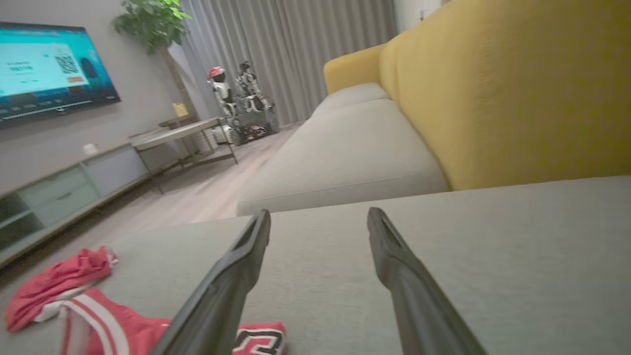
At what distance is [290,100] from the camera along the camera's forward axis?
3.706 m

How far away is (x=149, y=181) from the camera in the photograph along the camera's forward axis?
2627 millimetres

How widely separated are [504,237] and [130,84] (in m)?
3.571

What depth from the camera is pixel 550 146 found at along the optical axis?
1.348 ft

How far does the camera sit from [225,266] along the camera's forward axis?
77 mm

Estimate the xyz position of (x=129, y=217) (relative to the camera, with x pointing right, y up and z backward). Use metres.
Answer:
(-1.444, -0.158, -1.857)

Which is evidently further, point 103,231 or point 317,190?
point 103,231

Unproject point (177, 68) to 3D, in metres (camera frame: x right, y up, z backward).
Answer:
(-1.899, 1.771, -3.284)

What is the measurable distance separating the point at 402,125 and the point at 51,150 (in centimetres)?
270.2

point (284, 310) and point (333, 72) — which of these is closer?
point (284, 310)

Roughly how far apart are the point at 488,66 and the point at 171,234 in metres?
0.665

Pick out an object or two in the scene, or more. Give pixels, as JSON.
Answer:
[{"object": "television screen", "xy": [44, 74]}]

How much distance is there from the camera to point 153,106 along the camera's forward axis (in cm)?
292.7

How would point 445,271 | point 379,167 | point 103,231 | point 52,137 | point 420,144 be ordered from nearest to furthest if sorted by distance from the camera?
point 445,271 < point 379,167 < point 420,144 < point 103,231 < point 52,137

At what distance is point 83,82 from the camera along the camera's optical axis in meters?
2.149

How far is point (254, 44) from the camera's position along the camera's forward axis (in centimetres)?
342.3

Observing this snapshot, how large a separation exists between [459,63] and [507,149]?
0.182 m

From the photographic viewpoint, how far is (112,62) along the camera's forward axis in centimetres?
249.0
